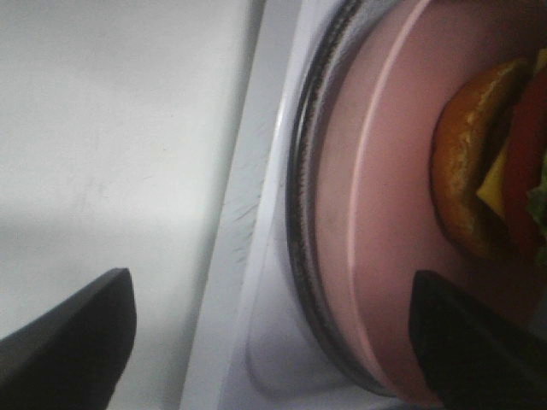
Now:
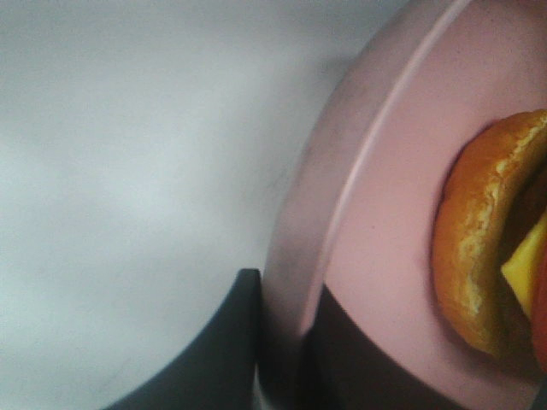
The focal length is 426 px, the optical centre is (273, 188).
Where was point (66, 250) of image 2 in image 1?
out of view
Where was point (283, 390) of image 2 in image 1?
moved
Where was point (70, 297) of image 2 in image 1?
out of view
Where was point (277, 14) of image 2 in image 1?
out of view
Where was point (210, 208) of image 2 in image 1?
[9, 267]
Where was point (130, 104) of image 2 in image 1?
out of view
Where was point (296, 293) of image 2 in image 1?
moved
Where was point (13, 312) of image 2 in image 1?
out of view
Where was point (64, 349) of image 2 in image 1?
out of view
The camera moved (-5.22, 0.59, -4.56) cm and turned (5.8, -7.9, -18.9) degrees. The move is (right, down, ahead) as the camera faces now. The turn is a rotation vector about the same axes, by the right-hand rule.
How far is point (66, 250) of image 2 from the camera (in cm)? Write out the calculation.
In image 1: out of view, so can't triangulate
Estimated depth ≈ 19.2 cm
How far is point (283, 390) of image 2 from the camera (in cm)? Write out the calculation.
In image 1: it moved, so can't triangulate
Estimated depth ≈ 8.6 cm
